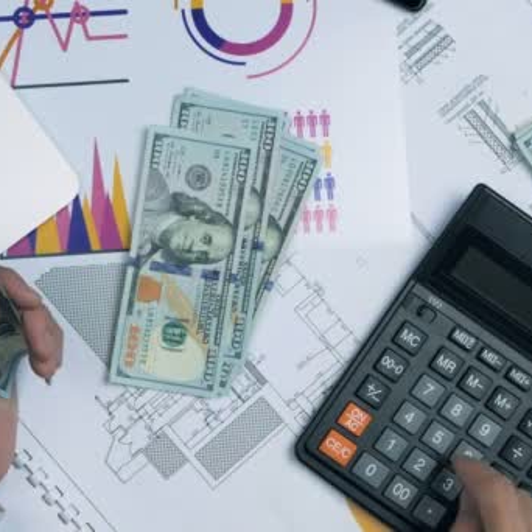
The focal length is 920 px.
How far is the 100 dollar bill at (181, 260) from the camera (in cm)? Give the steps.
Edges: (201, 135), (161, 391)
Physical span ≈ 19.3 cm
Span in the image = sqrt((201 - 161)^2 + (391 - 135)^2) = 259 px
Distance = focal length * physical span / span in the image = 920 * 19.3 / 259 = 68.6 cm
